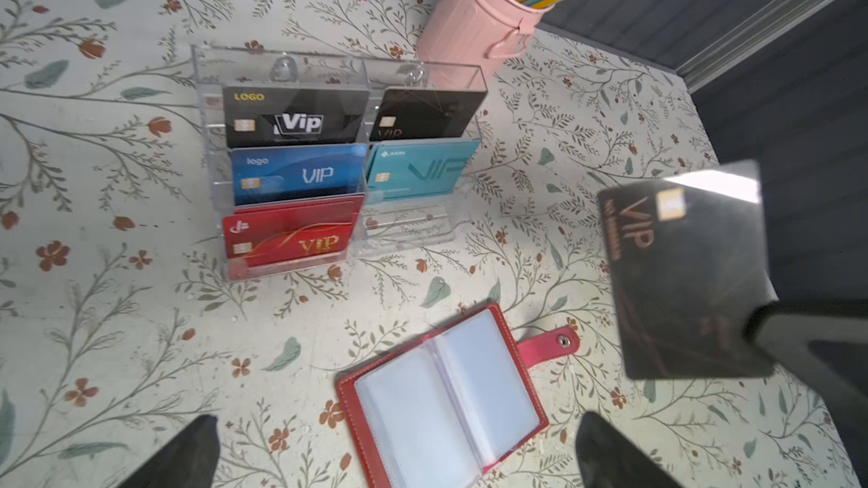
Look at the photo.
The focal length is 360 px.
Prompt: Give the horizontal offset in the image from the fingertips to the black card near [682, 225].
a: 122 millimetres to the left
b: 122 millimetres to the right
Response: b

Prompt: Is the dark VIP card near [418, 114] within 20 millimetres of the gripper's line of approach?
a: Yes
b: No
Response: b

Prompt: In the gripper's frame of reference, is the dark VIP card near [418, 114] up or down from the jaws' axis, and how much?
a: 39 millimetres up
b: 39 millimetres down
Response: a

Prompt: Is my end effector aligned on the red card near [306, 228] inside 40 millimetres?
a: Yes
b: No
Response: b

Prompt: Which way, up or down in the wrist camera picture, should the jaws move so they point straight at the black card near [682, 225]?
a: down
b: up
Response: b

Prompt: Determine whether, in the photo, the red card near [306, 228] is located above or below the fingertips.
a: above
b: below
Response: a

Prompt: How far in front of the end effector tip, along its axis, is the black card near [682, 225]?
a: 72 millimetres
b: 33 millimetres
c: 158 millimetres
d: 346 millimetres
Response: a

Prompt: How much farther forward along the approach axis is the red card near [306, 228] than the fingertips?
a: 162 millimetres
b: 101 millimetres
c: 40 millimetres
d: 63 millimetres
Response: a

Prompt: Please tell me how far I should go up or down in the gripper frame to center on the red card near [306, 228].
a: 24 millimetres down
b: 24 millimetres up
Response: a

